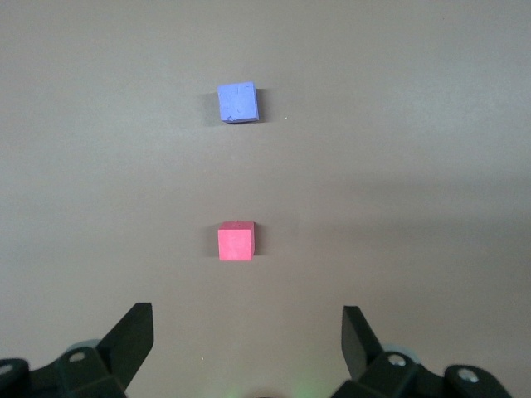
How far away along the pointing direction is the purple-blue cube @ <238, 104> from the gripper fingertips? (Unit: millimetres) A rough figure will do. Leave out the unit.
Answer:
395
I'd like the distance from the camera to the red-pink cube @ <235, 234>. (Unit: millimetres) A rough figure will do. Leave out the unit.
Answer:
581
alignment move for the purple-blue cube @ <238, 104>? (Unit: millimetres) A rough figure will do. Leave out the unit. Count right and up as positive.
Answer:
-40, 194
Identify whether the red-pink cube @ <235, 234> is left or right of the gripper in the image.
Answer:
left
